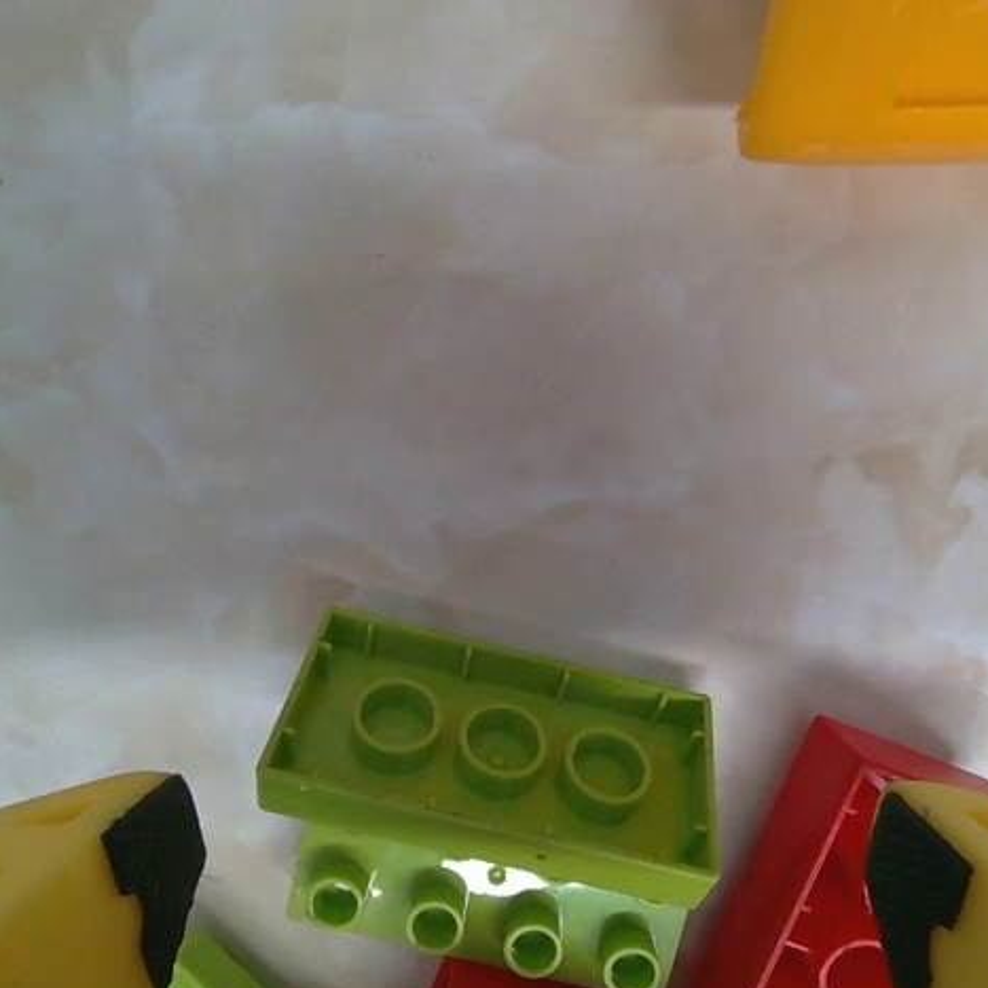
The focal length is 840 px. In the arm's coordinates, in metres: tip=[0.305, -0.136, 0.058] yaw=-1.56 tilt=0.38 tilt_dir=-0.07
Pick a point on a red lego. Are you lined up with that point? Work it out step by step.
Red lego: pixel (794, 950)
Spot straight below the gripper: (523, 727)
Gap right in the picture ≈ 0.043 m
Gap up in the picture ≈ -0.035 m
Picture right, in the arm's axes = (cos(yaw), sin(yaw)) = (cos(-1.56), sin(-1.56)) = (0.011, -1.000)
Picture up, in the arm's axes = (-sin(yaw), cos(yaw)) = (1.000, 0.011)
Move = gap right × picture right + gap up × picture up = 0.043 × (0.011, -1.000) + (-0.035) × (1.000, 0.011) = (-0.035, -0.043) m
Target = tip + move = (0.305, -0.136) + (-0.035, -0.043) = (0.270, -0.179) m
Length of the move = √((-0.035)² + (-0.043)²) = 0.055 m
Lined up (within 0.02 m)? 0.055 ≥ 0.02, so no
